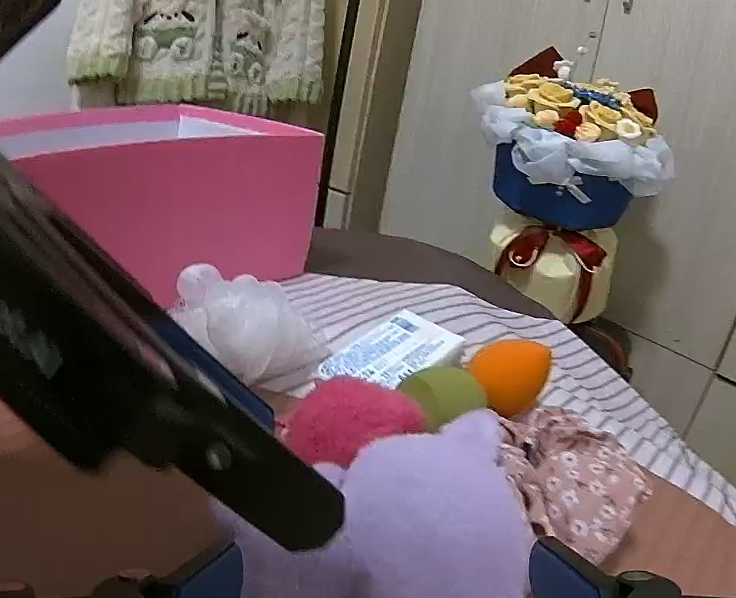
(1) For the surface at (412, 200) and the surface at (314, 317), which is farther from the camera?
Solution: the surface at (412, 200)
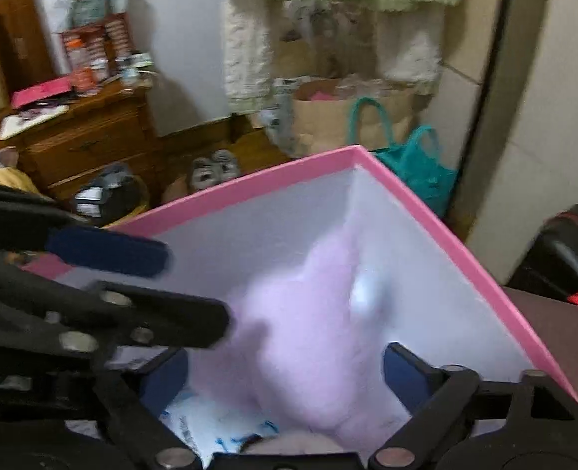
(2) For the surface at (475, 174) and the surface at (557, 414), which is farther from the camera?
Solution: the surface at (475, 174)
